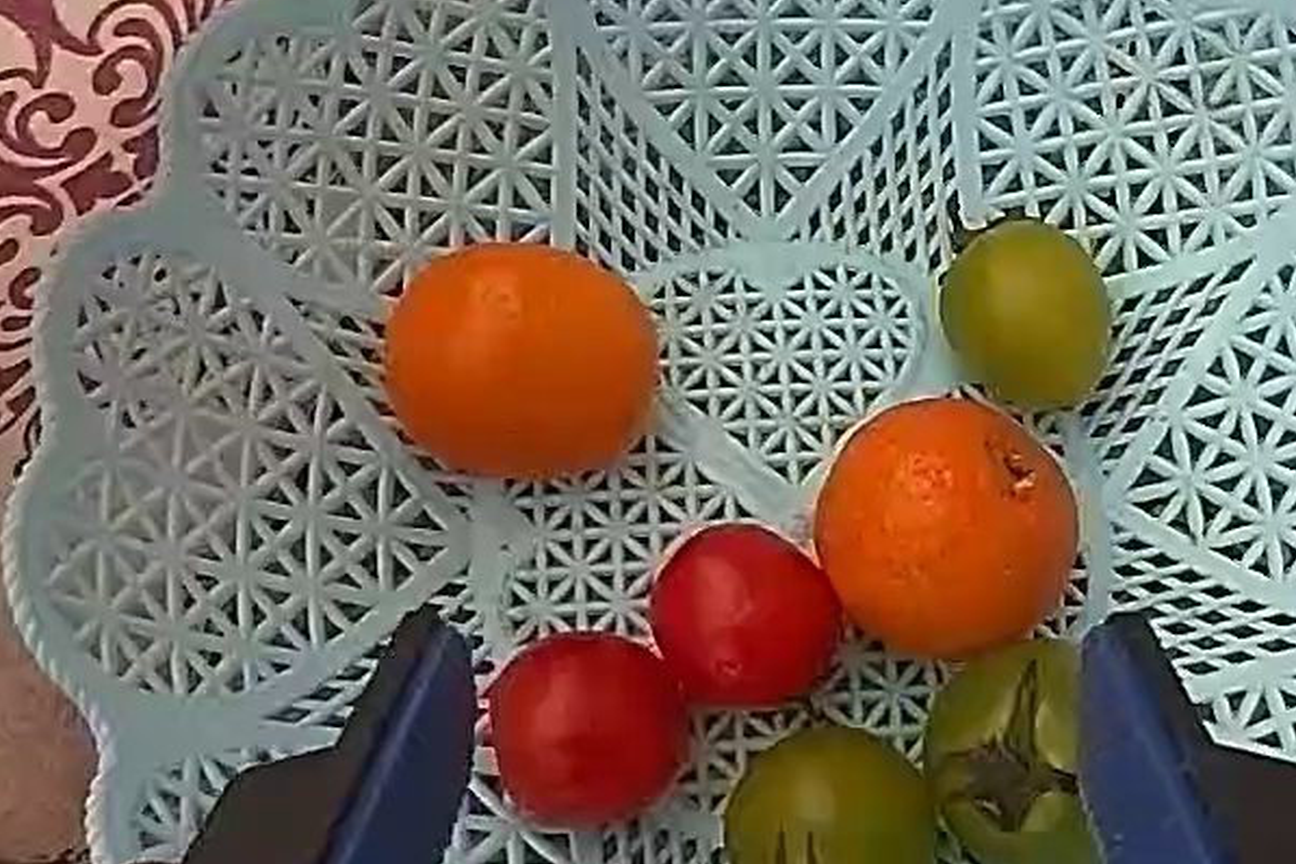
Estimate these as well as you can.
Find the distance between the green tomato near (833, 821) and the smooth orange fruit near (941, 518). [centimeters] about 4.4 centimetres
The green tomato near (833, 821) is how far from the camera? [centimeters] about 16.8 centimetres
How wide is the smooth orange fruit near (941, 518), for grasping purposes? [centimeters] about 3.6 centimetres
Which one is more distant from the lens: the pale blue lattice basket near (735, 59) or the smooth orange fruit near (941, 518)? the pale blue lattice basket
